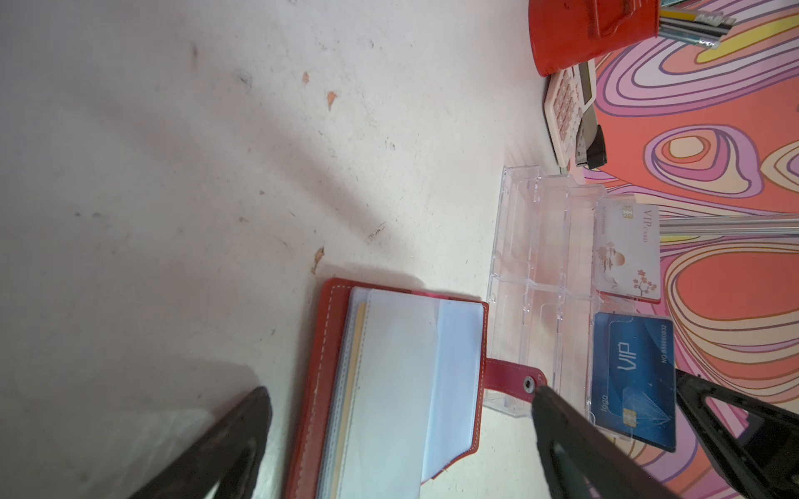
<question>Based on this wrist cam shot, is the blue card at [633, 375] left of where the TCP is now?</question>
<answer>No</answer>
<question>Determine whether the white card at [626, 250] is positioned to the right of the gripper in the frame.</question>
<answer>Yes</answer>
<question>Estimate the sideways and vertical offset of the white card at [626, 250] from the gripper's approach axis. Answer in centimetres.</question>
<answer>Right 22.2 centimeters, then down 3.9 centimeters</answer>
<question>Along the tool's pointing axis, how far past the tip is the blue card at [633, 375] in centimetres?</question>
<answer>10.8 centimeters</answer>
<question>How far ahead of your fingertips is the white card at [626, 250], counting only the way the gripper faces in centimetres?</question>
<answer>17.6 centimeters</answer>
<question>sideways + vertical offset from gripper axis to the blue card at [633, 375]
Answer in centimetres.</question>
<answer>Right 20.7 centimeters, then down 12.0 centimeters</answer>
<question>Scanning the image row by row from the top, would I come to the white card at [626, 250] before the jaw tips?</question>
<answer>Yes</answer>
